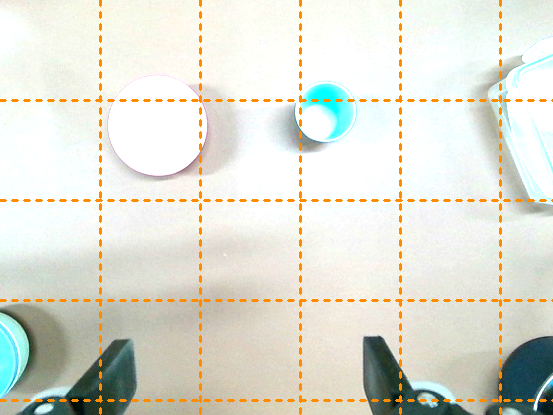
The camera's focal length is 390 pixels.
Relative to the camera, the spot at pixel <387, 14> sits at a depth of 0.560 metres.
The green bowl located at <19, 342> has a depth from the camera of 0.555 metres.
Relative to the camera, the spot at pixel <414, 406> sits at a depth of 0.102 metres.
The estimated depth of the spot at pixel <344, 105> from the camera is 0.531 metres.
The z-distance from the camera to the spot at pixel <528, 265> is 0.580 metres.
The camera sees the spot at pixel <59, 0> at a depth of 0.565 metres.
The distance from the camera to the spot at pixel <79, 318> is 0.593 metres.
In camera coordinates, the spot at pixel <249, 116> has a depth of 0.572 metres.
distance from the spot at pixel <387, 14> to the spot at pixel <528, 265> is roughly 0.429 metres
